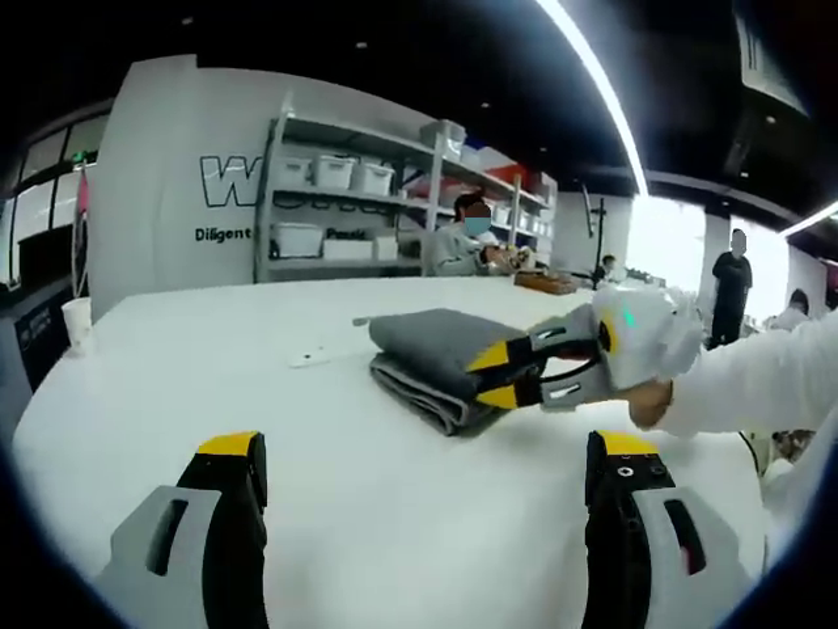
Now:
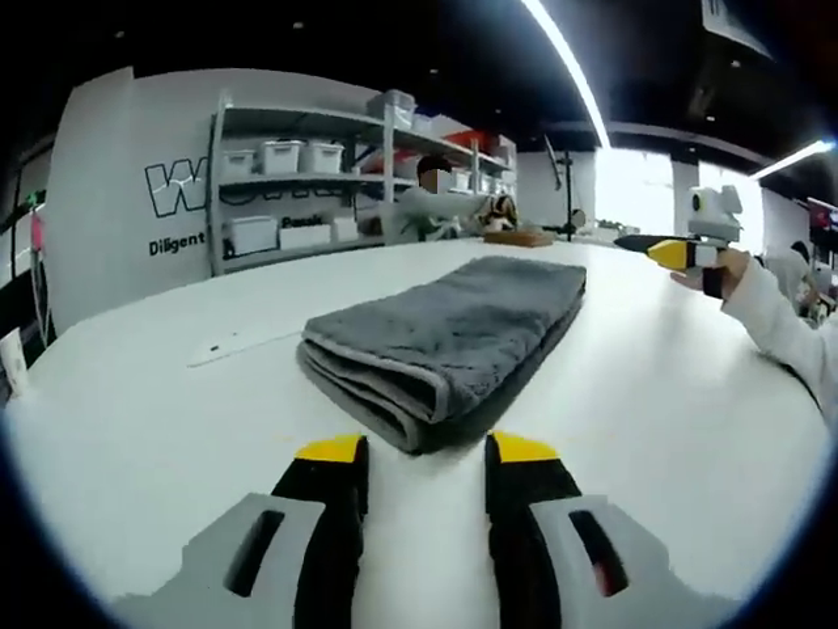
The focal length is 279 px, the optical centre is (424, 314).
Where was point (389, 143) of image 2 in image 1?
[437, 172]
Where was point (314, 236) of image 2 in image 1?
[356, 251]
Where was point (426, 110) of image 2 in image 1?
[474, 142]
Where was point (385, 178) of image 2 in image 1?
[429, 206]
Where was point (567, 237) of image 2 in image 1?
[593, 285]
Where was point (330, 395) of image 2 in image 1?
[401, 398]
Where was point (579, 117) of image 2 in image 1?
[620, 163]
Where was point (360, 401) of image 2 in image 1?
[418, 407]
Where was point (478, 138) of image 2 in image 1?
[521, 174]
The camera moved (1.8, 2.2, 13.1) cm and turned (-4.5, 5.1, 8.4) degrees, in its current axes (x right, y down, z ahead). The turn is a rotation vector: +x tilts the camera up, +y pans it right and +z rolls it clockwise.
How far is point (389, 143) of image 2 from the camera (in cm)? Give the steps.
Match in image 1: (437, 172)
Lens distortion: too large to triangulate
Depth by eye ≈ 216.0 cm
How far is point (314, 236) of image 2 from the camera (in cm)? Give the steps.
Match in image 1: (356, 251)
Lens distortion: too large to triangulate
Depth by eye ≈ 217.4 cm
